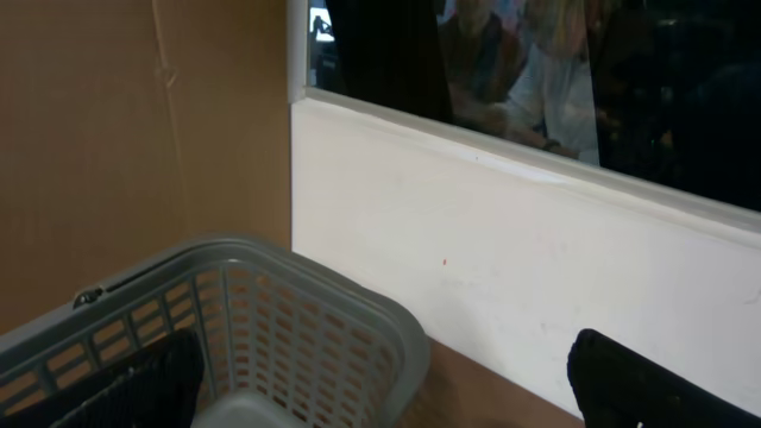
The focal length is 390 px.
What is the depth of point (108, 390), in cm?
7.0
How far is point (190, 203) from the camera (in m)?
0.601
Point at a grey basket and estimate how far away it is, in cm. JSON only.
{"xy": [315, 345], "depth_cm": 44.0}
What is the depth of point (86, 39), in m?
0.418
